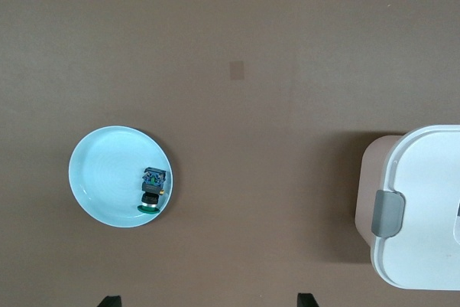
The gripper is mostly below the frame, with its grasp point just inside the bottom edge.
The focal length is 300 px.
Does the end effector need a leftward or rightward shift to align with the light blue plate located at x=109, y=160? left
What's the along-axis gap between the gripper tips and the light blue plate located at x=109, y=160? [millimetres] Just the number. 379
